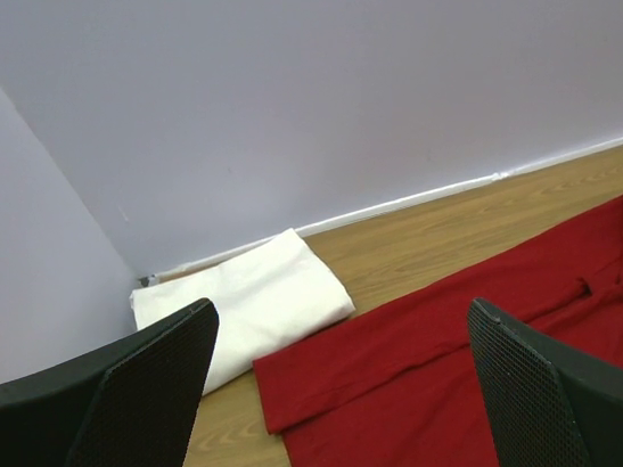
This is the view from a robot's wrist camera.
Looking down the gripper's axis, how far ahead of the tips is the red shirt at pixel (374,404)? ~9.0 cm.
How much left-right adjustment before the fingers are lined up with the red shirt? Right: 2.2 cm.
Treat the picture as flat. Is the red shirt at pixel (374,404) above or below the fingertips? Below.
